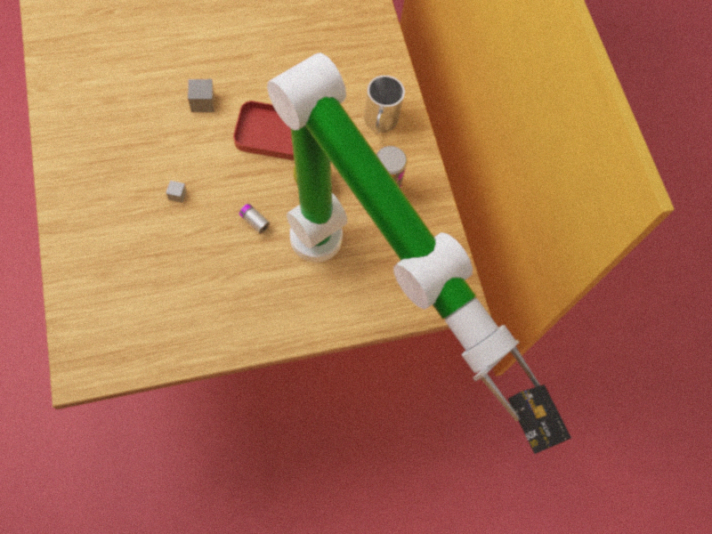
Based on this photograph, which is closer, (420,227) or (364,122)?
(420,227)

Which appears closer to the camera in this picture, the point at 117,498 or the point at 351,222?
the point at 351,222

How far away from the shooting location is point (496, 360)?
108.3 cm

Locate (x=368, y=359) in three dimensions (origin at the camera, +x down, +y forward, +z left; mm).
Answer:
(261, 2082, -37)

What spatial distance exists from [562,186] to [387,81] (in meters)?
0.450

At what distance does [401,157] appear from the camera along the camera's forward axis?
59.18 inches

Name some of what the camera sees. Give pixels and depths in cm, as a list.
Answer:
- battery (254, 218): 152.5 cm
- box (539, 418): 108.7 cm

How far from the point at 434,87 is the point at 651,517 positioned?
133.3 centimetres

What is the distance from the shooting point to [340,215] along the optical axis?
1.440m

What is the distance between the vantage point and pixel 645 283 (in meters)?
2.236

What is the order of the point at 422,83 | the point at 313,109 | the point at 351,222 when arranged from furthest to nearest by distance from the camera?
the point at 422,83, the point at 351,222, the point at 313,109

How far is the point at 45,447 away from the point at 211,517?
0.475 m

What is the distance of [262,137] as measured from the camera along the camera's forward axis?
64.36 inches

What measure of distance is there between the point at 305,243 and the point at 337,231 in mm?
91

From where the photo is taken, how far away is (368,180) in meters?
1.103

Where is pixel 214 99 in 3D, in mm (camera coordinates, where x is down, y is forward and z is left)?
(-377, 1652, 319)

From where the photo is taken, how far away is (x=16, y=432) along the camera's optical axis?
6.356ft

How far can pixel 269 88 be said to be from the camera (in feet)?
3.681
